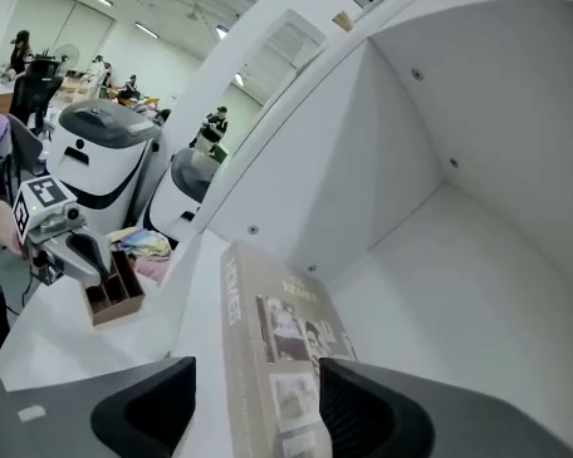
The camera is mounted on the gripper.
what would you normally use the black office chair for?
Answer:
sitting on at a desk
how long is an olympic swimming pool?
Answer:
50 metres
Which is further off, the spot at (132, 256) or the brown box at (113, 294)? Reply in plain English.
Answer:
The spot at (132, 256) lies farther out.
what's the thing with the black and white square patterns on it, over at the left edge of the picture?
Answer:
it's a white cube with printed markers, fixed on a hand-held gripper.
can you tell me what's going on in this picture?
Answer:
it's a tilted view from a gripper with two black fingers in front of a beige book-like item in a white shelf, with a busy office or lab in the background.
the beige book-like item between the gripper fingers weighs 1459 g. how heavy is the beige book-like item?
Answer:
1459 g
